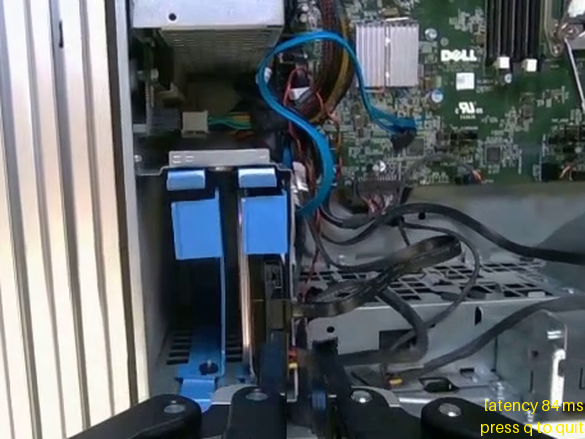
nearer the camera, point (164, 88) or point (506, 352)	Point (164, 88)
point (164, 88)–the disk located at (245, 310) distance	114mm
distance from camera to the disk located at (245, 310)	241mm
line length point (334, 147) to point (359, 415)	280mm
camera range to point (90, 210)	364mm
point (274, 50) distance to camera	253mm
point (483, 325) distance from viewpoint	312mm
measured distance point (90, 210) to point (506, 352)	292mm
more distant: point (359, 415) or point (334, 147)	Point (334, 147)
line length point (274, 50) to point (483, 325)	202mm
